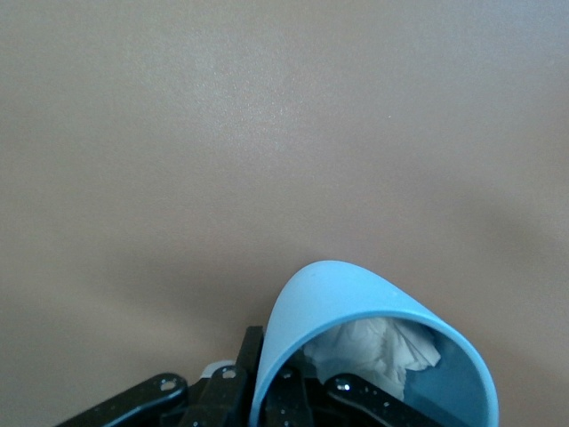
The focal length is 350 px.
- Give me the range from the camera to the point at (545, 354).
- 21.8 cm
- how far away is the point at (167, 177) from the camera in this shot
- 19.4 cm
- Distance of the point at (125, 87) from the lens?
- 18.9 cm
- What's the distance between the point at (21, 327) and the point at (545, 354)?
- 31.9 cm
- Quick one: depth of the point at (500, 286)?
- 21.2 cm
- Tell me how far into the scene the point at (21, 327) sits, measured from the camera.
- 19.7 cm
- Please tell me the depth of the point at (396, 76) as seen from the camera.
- 19.7 cm
